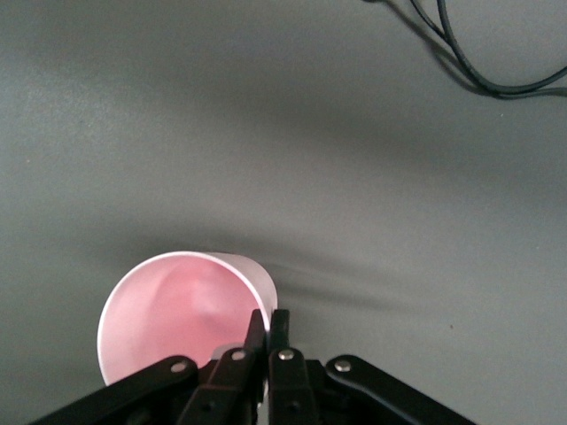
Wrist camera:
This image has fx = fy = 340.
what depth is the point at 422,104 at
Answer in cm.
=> Approximately 23.8 cm.
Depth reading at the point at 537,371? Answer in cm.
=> Approximately 24.4 cm.
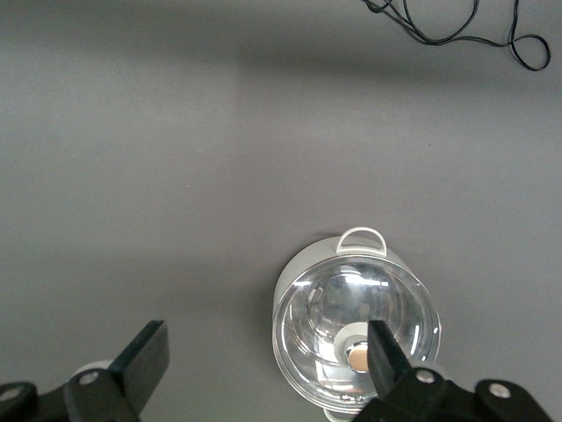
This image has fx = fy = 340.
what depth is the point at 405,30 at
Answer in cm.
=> Approximately 55.8 cm.
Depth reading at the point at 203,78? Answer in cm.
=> Approximately 57.3 cm.
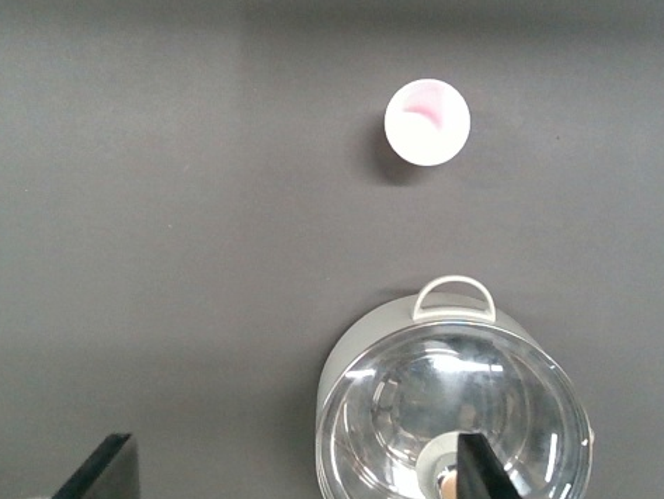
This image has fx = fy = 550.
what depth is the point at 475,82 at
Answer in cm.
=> Approximately 57.2 cm.
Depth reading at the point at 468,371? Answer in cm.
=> Approximately 57.2 cm.
